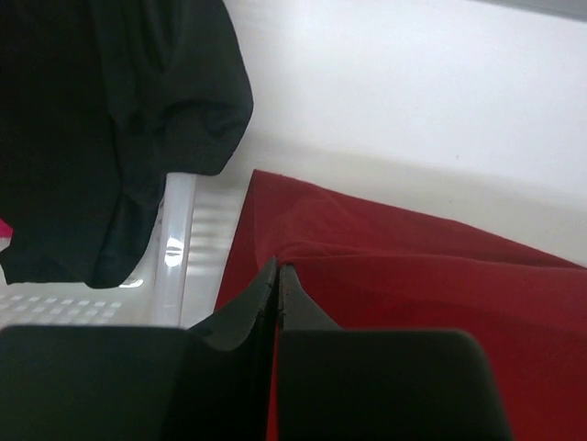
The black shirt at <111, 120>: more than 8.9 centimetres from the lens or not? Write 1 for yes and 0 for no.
1
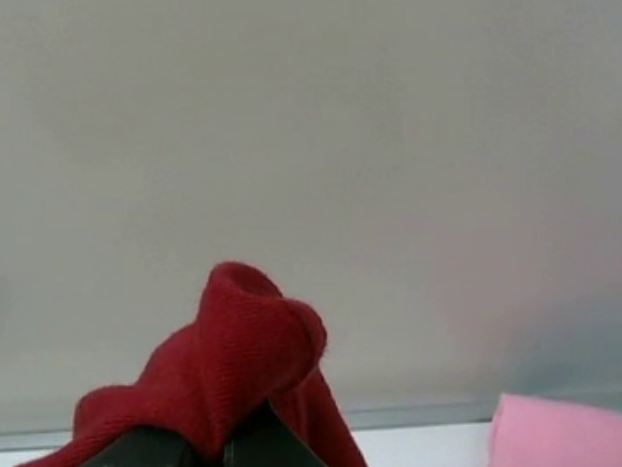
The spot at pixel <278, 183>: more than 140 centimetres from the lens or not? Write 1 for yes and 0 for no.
0
